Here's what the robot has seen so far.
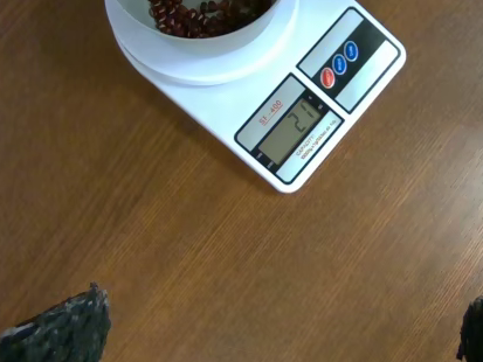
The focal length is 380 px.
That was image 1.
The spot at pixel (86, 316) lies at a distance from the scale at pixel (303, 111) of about 22.9 cm.
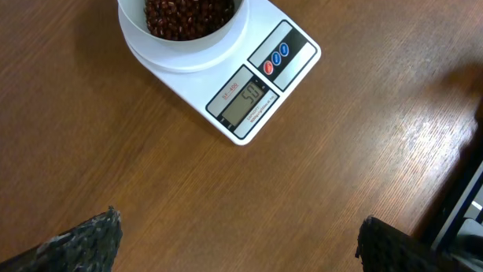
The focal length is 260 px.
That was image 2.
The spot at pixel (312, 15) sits 32.5 cm from the camera.
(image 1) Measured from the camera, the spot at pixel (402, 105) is 29.8 cm away.
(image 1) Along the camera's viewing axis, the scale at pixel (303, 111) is 28.6 cm out.
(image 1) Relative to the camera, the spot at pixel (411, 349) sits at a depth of 27.5 cm.
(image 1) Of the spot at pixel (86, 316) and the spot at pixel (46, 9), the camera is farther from the spot at pixel (46, 9).
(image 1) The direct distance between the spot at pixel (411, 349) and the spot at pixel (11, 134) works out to 35.7 cm.
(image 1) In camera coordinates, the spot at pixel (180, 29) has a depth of 27.6 cm.
